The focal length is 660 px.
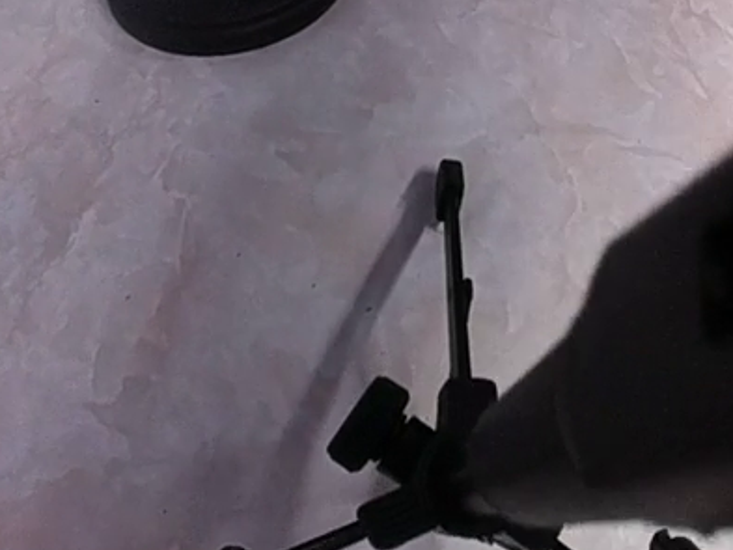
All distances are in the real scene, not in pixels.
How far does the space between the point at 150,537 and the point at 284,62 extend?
179mm

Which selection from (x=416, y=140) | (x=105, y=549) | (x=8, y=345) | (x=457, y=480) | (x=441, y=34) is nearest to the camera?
(x=457, y=480)

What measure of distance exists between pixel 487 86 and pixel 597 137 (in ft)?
0.157

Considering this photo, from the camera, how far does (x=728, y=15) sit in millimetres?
276

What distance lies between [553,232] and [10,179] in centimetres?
20.5

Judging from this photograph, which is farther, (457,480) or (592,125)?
(592,125)

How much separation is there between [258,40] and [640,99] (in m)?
0.159

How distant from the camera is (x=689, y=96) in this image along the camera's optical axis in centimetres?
25.3

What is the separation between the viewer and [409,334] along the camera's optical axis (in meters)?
0.212

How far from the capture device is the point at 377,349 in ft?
0.687

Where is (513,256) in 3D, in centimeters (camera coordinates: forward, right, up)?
(22.3, 5.1, 0.6)

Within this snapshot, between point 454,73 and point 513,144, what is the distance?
0.128ft

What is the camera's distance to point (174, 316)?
0.212 metres

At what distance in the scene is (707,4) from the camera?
0.278 m

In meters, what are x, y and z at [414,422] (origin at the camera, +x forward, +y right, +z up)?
(0.139, 0.010, -0.032)

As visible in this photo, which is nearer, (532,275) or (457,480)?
(457,480)

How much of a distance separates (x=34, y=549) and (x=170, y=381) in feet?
0.240

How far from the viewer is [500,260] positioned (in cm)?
22.2

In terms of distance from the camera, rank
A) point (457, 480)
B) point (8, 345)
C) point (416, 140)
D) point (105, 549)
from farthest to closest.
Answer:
point (416, 140)
point (8, 345)
point (105, 549)
point (457, 480)

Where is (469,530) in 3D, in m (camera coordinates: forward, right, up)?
(0.118, 0.019, -0.049)

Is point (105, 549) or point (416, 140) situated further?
point (416, 140)

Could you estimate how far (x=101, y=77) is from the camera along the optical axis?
0.247m

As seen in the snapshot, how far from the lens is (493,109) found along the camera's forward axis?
0.806 ft
